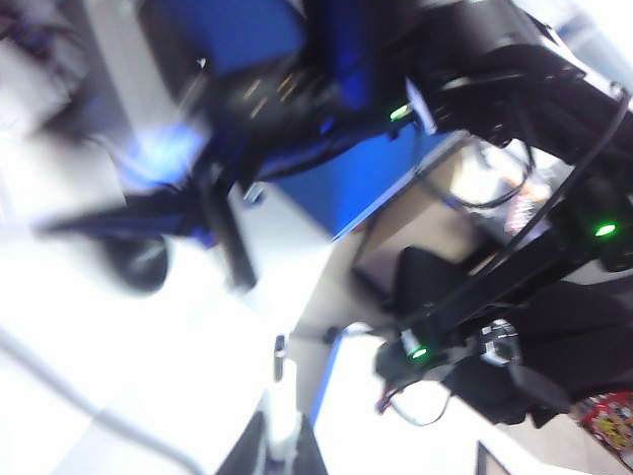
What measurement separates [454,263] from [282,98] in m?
1.519

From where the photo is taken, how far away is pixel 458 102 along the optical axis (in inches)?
9.12

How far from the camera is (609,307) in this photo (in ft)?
4.479

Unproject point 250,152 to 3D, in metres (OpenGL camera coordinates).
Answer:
(-0.033, 0.042, -0.229)

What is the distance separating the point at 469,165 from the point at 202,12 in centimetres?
129.6

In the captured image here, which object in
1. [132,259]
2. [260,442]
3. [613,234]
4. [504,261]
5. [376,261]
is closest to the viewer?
[260,442]

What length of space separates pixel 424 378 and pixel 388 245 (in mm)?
1186

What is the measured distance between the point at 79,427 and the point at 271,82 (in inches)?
12.11

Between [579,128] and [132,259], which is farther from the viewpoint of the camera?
[132,259]

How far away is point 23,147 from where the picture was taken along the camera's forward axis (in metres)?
0.422

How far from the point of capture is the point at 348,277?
74.09 inches

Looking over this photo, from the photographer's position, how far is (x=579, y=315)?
140.0cm

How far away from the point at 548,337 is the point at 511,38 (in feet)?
4.741

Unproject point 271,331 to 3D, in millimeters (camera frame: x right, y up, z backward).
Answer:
(-56, -117, -573)

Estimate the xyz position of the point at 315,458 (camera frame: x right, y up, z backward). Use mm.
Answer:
(0, -39, -81)

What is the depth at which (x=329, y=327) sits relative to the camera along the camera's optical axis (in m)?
1.658

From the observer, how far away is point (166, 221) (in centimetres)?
23.2

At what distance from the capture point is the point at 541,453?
2030 mm

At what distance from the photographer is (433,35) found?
20.8cm

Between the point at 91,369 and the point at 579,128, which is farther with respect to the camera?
the point at 91,369

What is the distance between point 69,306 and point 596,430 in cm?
280.4

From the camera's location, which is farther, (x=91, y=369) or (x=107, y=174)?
(x=107, y=174)

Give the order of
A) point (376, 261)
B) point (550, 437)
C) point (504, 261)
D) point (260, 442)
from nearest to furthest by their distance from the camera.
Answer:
1. point (260, 442)
2. point (504, 261)
3. point (376, 261)
4. point (550, 437)
